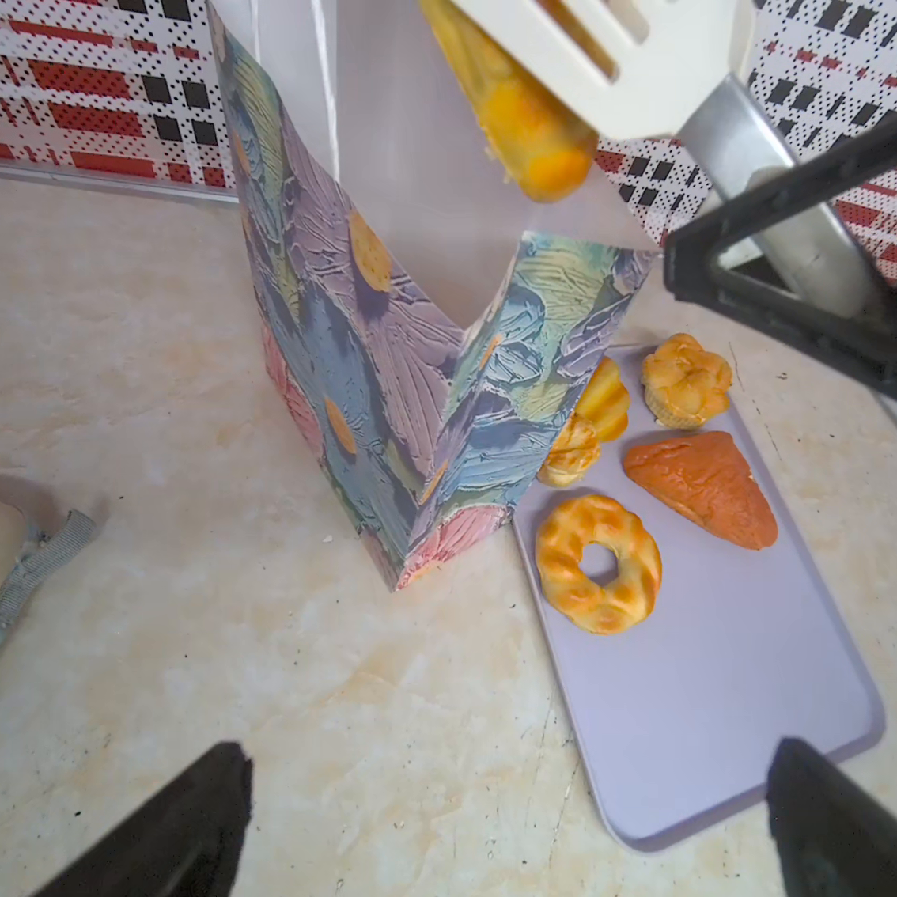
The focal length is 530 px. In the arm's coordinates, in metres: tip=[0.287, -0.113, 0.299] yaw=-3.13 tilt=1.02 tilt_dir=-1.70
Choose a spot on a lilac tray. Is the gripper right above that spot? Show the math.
Lilac tray: pixel (737, 670)
Where the gripper would land: (403, 803)
Offset right in the image ≈ 0.258 m
Offset up in the image ≈ 0.084 m
Image right, in the arm's axes = (cos(yaw), sin(yaw)) = (cos(-3.13), sin(-3.13)) = (-1.000, -0.012)
Image up, in the arm's axes = (-sin(yaw), cos(yaw)) = (0.012, -1.000)
Move = offset right * image right + offset up * image up = 0.258 * (-1.000, -0.012) + 0.084 * (0.012, -1.000) = (-0.257, -0.087) m
Target = tip + move = (0.287, -0.113) + (-0.257, -0.087) = (0.030, -0.200) m
Distance to move = sqrt((-0.257)^2 + (-0.087)^2) = 0.271 m
Lined up (within 0.02 m)? 0.271 >= 0.02, so no
